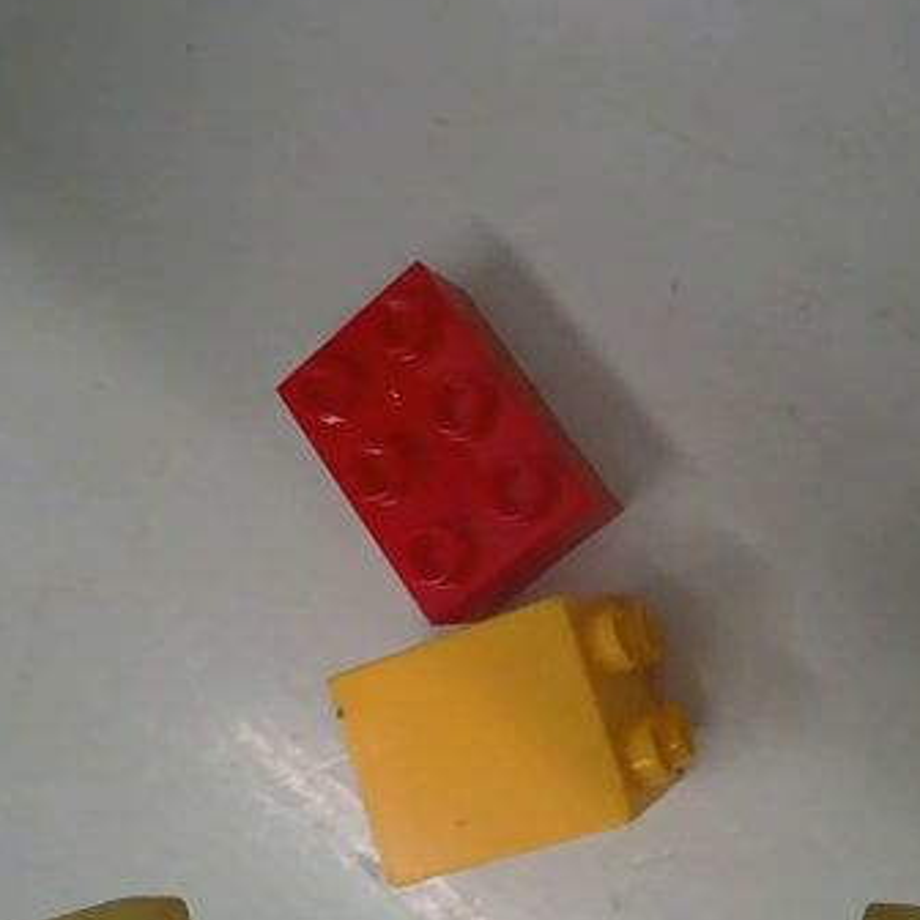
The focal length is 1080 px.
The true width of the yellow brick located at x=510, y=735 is 3.1 centimeters.
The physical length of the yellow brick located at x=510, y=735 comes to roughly 4.4 centimeters.
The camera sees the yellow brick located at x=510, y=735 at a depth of 14.7 centimeters.
